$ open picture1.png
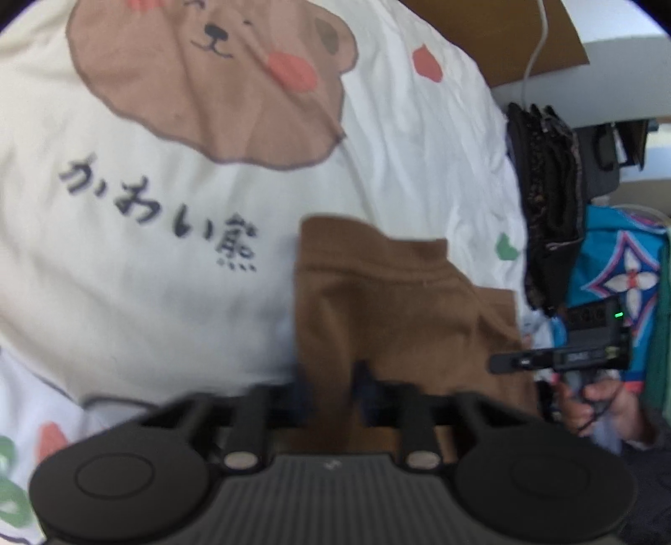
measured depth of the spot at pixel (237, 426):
7.1 cm.
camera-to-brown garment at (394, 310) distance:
16.2 cm.
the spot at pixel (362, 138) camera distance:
18.9 cm.
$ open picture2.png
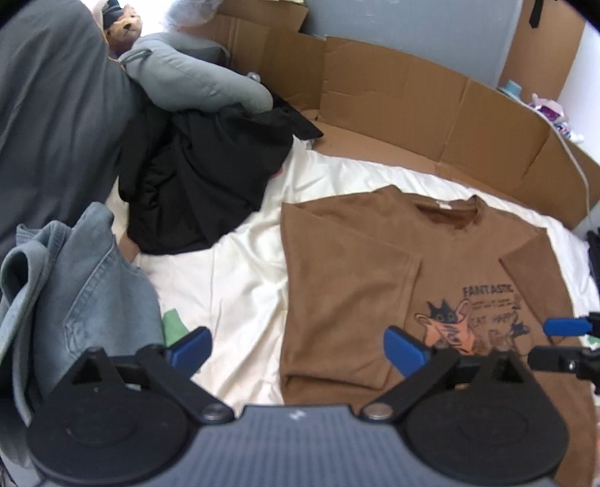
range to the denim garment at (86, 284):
20.0 cm.
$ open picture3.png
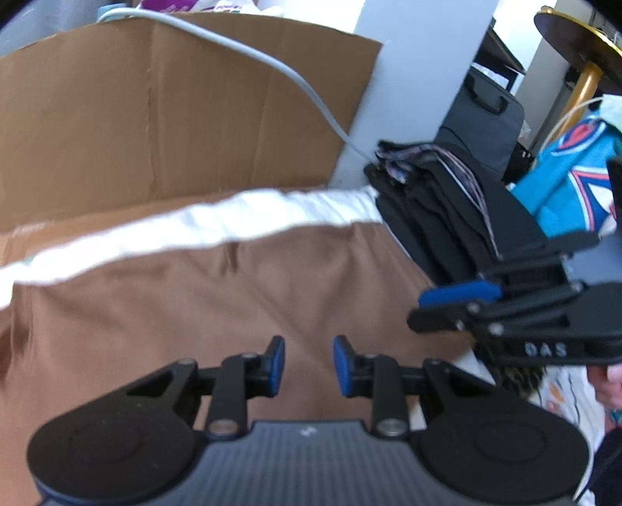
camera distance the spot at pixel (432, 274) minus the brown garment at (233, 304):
7.0 cm.
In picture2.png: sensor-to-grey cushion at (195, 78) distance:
30.0 cm.
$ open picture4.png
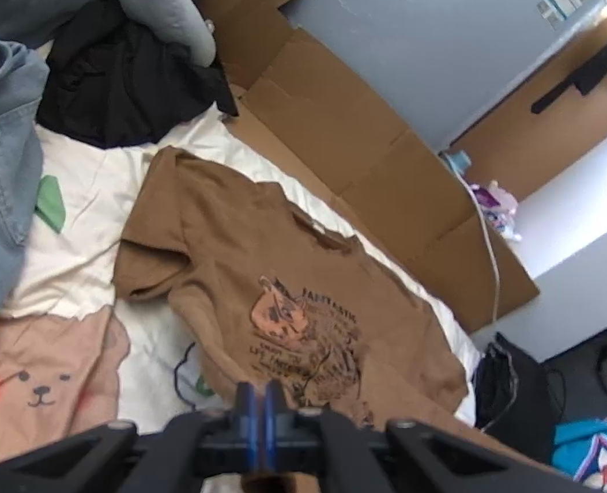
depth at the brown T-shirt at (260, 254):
60.7 cm.
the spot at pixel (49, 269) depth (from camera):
38.2 cm.
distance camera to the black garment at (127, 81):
51.5 cm.
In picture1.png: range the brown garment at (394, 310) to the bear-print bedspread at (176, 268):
11.0 cm.
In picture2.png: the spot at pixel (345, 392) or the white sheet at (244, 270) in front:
The spot at pixel (345, 392).
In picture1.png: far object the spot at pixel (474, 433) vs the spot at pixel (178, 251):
The spot at pixel (178, 251).
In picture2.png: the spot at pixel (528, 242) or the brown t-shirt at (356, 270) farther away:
The spot at pixel (528, 242).
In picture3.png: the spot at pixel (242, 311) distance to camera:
21.0 cm.
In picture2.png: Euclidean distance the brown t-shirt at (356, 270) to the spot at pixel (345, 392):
14.3 cm.
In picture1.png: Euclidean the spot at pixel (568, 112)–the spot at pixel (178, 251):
66.1 cm.
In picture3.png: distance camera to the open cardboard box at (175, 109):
21.8 cm.
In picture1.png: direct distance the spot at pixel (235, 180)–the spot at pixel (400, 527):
14.3 cm.
